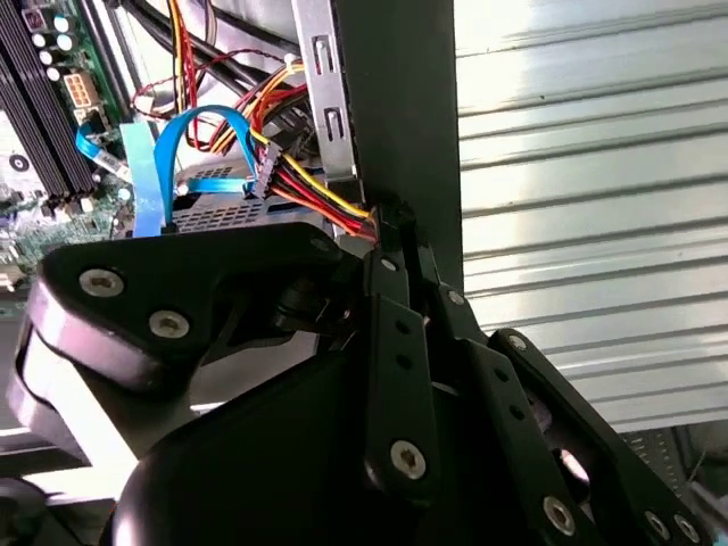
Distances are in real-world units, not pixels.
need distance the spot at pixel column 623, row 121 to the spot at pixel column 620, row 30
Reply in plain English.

Between the spot at pixel column 623, row 121 and the spot at pixel column 620, row 30, the distance is 6.3 cm.

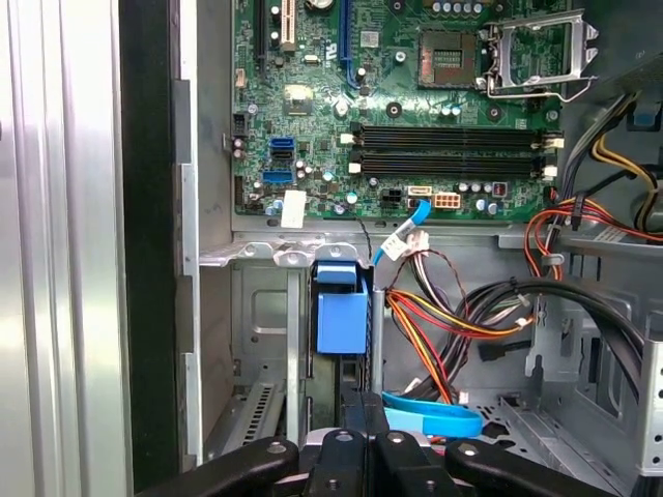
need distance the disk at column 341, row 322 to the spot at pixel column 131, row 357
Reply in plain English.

Between the disk at column 341, row 322 and the spot at pixel column 131, row 357, the distance is 8.5 cm.

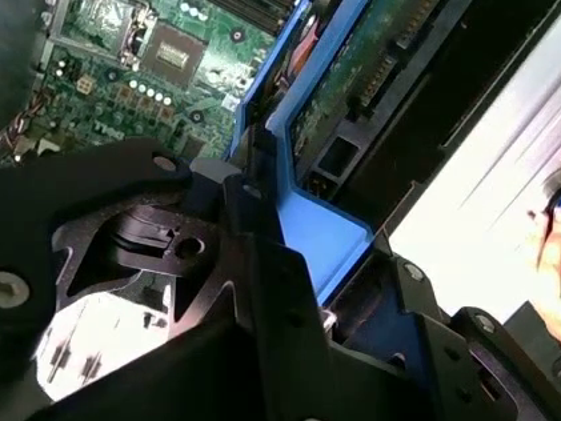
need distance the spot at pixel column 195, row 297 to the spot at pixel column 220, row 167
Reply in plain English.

Between the spot at pixel column 195, row 297 and the spot at pixel column 220, row 167, the distance is 3.8 cm.

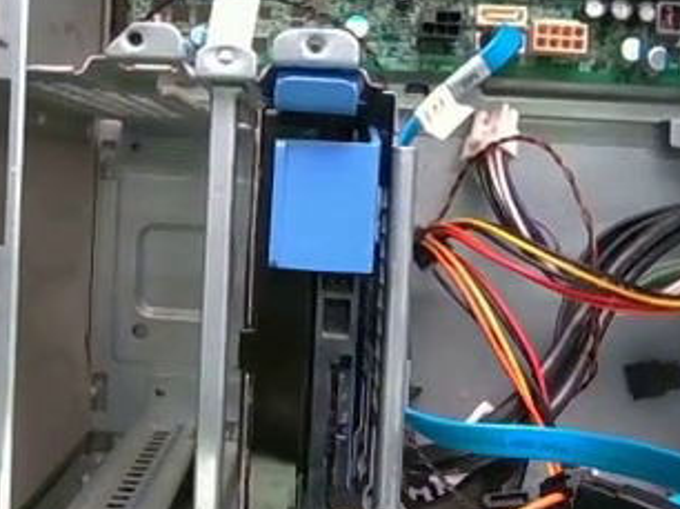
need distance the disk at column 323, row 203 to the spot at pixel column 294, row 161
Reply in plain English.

Between the disk at column 323, row 203 and the spot at pixel column 294, row 161, the distance is 1.0 cm.

